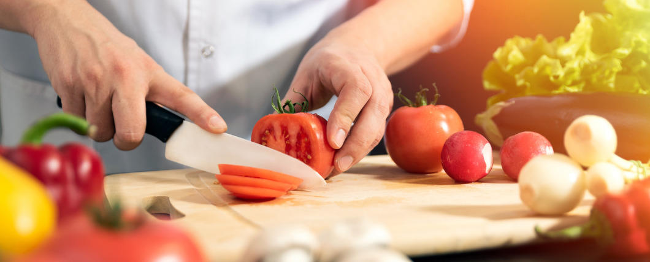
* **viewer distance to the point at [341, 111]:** 655 mm
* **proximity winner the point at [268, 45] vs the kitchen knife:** the kitchen knife
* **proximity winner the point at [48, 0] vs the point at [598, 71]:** the point at [48, 0]
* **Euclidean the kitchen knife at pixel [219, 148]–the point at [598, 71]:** 468 mm
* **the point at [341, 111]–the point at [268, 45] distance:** 232 mm
